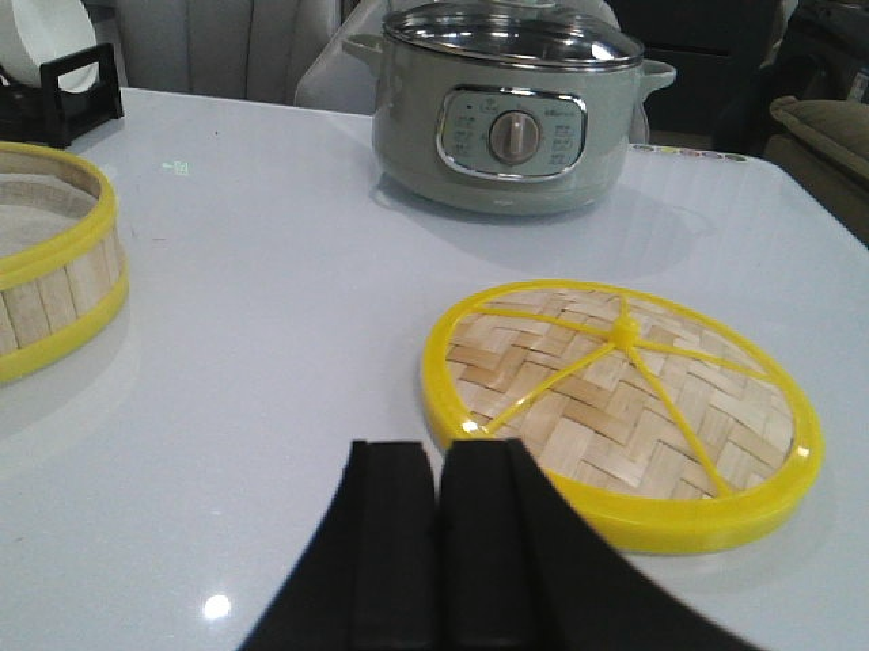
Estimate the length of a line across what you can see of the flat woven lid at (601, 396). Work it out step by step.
Real size: about 21.5 cm
Edge pixels: (449, 309), (794, 507)
Apparent size = sqrt((794 - 449)^2 + (507 - 309)^2) = 398 px
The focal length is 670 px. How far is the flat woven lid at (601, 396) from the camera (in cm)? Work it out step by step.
Depth = focal length * real size / apparent size = 670 * 21.5 / 398 = 36.2 cm
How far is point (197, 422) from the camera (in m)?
0.351
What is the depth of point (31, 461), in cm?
31.9
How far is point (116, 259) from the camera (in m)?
0.425
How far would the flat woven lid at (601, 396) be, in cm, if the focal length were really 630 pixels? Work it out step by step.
Depth = focal length * real size / apparent size = 630 * 21.5 / 398 = 34.0 cm
